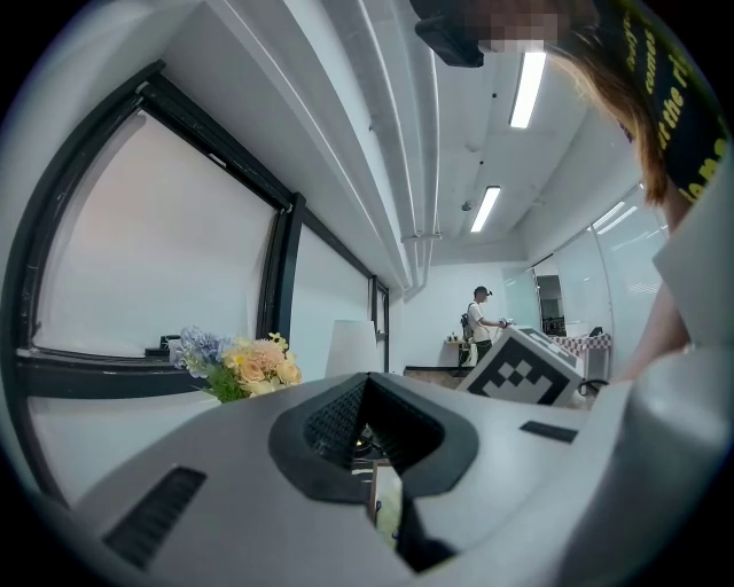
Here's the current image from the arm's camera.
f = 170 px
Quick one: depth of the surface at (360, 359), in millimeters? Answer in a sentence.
From the lens, the surface at (360, 359) is about 422 millimeters away.
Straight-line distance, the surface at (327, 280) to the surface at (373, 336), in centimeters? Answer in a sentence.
The Euclidean distance from the surface at (327, 280) to the surface at (373, 336) measures 94.2 centimeters.
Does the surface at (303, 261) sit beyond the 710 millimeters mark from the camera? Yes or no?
yes
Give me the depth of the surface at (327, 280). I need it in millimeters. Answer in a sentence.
From the lens, the surface at (327, 280) is about 1327 millimeters away.
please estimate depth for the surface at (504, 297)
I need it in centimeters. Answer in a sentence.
The surface at (504, 297) lies at roughly 329.9 centimeters from the camera.
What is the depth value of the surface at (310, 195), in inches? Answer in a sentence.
In this image, the depth of the surface at (310, 195) is roughly 35.1 inches.
